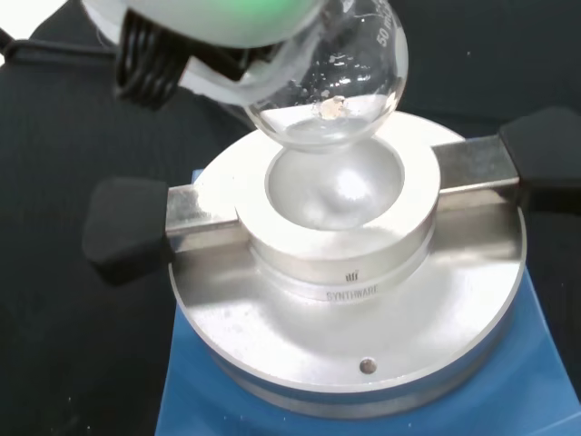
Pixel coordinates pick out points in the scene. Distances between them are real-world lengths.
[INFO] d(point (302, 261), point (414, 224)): 40 mm.
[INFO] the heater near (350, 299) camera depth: 202 mm.
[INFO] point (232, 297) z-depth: 212 mm.
